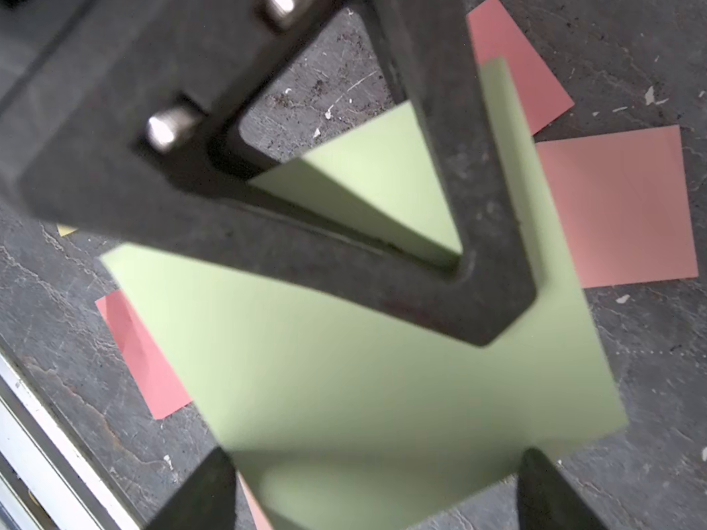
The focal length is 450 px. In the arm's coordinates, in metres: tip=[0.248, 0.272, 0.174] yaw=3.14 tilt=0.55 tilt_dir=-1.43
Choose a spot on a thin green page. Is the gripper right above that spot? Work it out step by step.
Thin green page: pixel (367, 420)
Where the gripper would land: (384, 467)
Error right in the picture: about -0.002 m
Error up in the picture: about 0.012 m
Picture right, in the arm's axes = (cos(yaw), sin(yaw)) = (cos(3.14), sin(3.14)) = (-1.000, 0.002)
Picture up, in the arm's axes = (-sin(yaw), cos(yaw)) = (-0.002, -1.000)
Move = error right * picture right + error up * picture up = -0.002 * (-1.000, 0.002) + 0.012 * (-0.002, -1.000) = (0.002, -0.012) m
Target = tip + move = (0.248, 0.272) + (0.002, -0.012) = (0.250, 0.260) m
Distance to move = sqrt(0.002^2 + (-0.012)^2) = 0.012 m
Lined up (within 0.02 m)? 0.012 < 0.02, so yes
